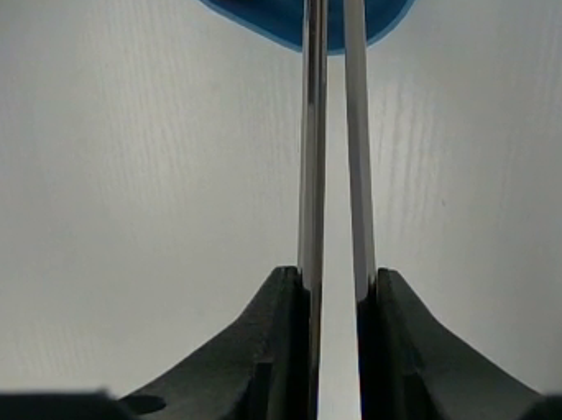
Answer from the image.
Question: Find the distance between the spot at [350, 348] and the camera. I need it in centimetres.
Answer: Maybe 37.6 cm.

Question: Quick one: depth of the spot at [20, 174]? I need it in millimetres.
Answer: Approximately 348 mm.

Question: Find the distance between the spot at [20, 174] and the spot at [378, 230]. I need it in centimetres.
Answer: About 18.9 cm, straight-line.

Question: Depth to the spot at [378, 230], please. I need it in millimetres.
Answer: Maybe 337 mm.

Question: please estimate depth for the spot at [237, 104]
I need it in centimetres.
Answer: 31.3 cm or so.

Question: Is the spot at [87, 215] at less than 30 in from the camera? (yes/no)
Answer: Yes

